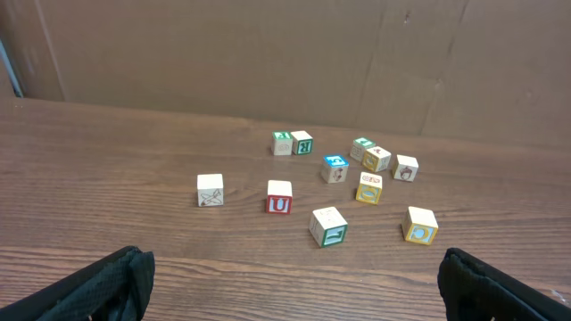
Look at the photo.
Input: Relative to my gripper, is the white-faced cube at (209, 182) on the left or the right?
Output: left
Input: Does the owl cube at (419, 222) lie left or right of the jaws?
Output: right
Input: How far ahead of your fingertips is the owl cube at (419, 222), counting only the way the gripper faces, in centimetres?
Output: 19.5
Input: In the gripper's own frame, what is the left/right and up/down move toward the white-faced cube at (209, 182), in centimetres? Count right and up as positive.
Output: (-9.4, -10.6)
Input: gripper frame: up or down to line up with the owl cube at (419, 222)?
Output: down
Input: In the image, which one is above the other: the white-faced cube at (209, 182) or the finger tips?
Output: the white-faced cube at (209, 182)
